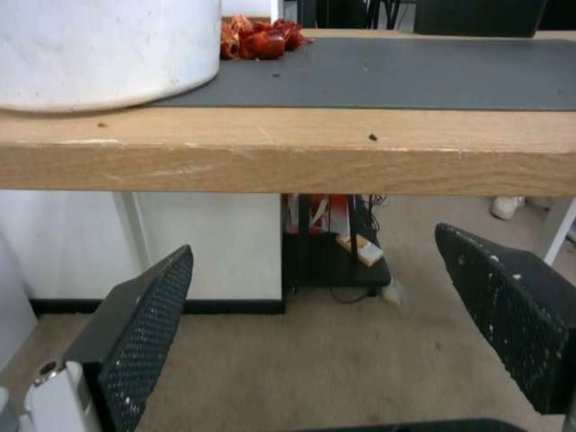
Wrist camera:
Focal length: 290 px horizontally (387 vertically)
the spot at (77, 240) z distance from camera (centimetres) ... 98.7
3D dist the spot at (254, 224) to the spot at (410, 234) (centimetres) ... 87.7
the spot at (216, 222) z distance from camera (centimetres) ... 96.1
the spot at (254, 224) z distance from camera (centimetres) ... 96.4
